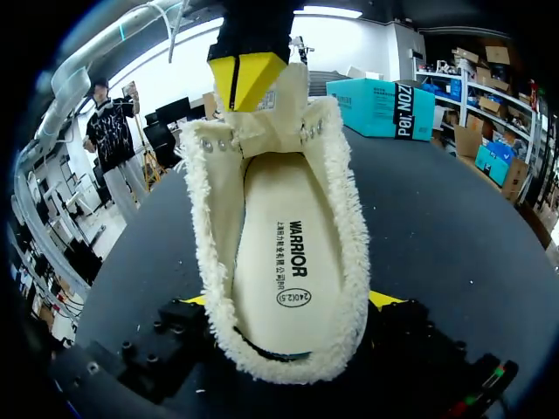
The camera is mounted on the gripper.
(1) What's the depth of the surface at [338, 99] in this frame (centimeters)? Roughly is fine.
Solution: 47 centimeters
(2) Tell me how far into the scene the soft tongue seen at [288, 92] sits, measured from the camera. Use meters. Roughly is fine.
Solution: 0.11 meters
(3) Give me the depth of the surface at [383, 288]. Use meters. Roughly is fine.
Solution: 0.11 meters
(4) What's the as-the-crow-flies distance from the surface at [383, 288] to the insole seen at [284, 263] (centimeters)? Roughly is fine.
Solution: 7 centimeters
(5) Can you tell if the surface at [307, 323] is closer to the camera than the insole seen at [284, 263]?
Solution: Yes
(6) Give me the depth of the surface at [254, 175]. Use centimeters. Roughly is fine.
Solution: 15 centimeters
